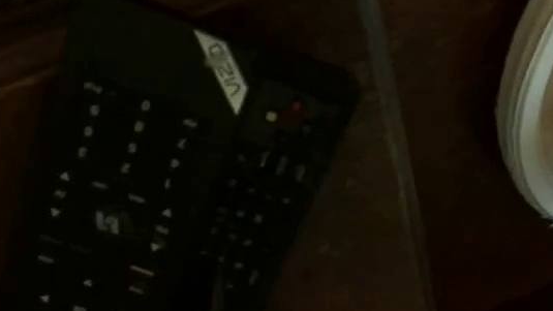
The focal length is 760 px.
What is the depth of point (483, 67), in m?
0.429
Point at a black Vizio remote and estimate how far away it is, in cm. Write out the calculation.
Pixel: (192, 121)
Opposite edges: (28, 174), (286, 251)
Size in the image = √((286 − 28)² + (251 − 174)²) = 269 px
Real size ≈ 8.7 cm
Depth = focal length × real size ÷ size in the image = 760 × 8.7 ÷ 269 = 24.6 cm
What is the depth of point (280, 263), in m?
0.260
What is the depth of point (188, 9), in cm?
23.2
